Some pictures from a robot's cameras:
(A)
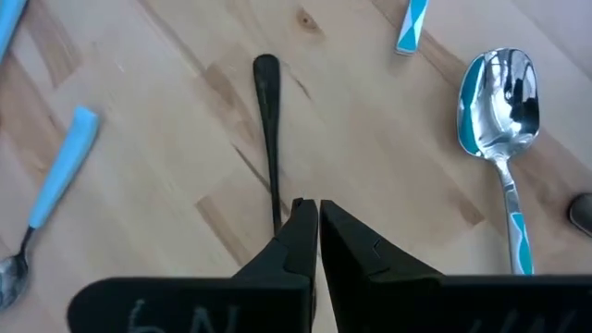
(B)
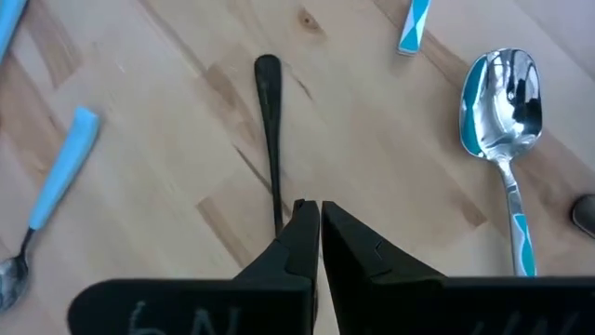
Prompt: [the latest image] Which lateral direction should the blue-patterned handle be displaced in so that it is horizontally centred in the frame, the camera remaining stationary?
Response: right

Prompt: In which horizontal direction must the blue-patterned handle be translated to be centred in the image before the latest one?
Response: right

